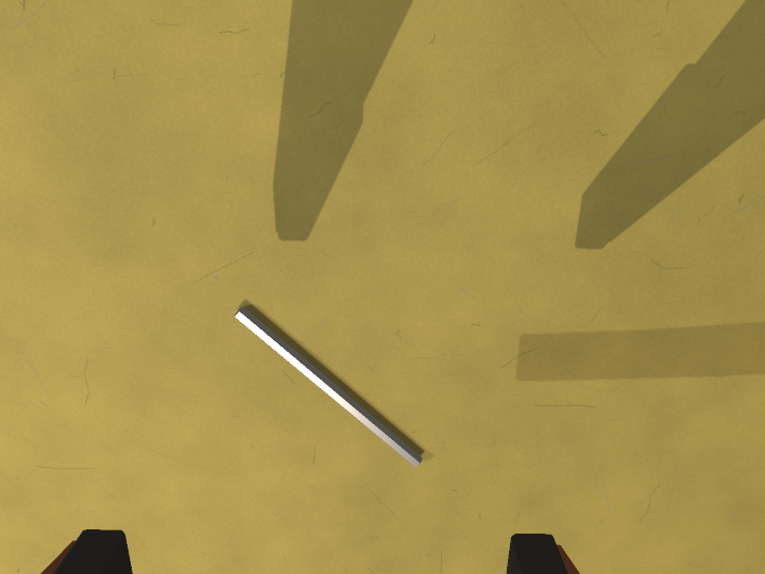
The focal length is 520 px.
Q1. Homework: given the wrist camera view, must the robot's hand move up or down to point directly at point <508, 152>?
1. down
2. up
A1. 2. up

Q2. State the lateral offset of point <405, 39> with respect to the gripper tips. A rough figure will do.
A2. 2 cm to the right

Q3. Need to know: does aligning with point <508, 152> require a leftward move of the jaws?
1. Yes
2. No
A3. 2. No

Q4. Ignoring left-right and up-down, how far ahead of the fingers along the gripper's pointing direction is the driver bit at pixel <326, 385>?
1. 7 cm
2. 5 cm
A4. 1. 7 cm

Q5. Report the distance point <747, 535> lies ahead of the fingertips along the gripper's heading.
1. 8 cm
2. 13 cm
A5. 1. 8 cm

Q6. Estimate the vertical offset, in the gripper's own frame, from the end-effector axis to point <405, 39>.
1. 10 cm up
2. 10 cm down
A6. 1. 10 cm up

